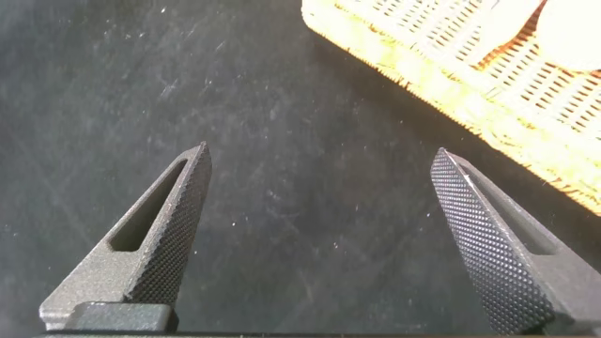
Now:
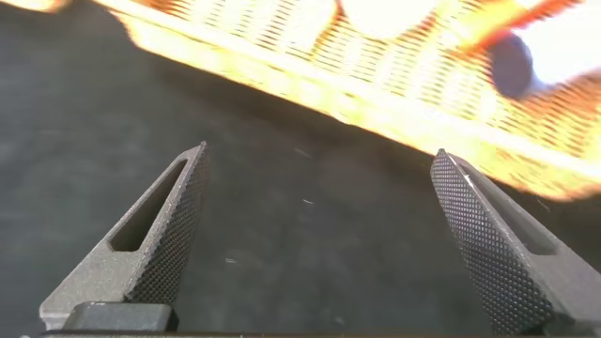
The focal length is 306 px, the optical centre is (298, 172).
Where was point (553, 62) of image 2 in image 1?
out of view
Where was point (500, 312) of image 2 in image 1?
on the gripper
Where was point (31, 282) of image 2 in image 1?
hidden
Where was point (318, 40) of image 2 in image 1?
[496, 52]
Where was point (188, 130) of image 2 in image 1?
[328, 113]
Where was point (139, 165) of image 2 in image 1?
[274, 135]
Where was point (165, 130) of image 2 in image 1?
[307, 108]
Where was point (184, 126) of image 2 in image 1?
[325, 109]
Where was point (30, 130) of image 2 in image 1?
[191, 79]
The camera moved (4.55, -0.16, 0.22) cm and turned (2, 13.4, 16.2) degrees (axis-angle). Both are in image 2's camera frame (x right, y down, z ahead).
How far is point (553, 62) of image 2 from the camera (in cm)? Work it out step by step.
Same point in image 1: out of view, so can't triangulate
Depth ≈ 19.6 cm
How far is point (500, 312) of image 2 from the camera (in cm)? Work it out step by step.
Same point in image 1: it moves with the camera, so can't triangulate
Depth ≈ 8.3 cm
